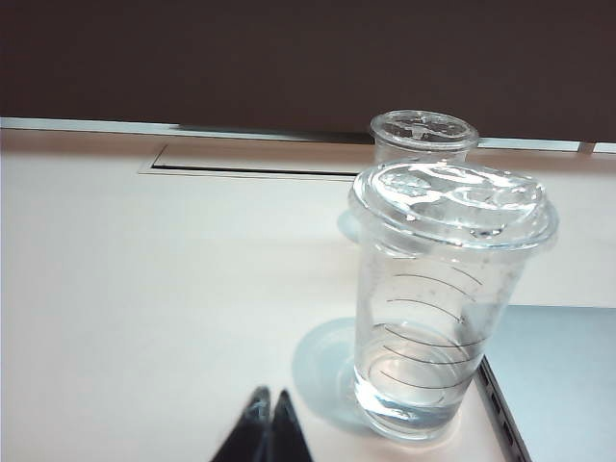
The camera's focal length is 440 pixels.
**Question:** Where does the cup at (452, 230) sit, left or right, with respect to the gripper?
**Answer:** Right.

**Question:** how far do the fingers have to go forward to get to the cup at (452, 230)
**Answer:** About 0.093 m.

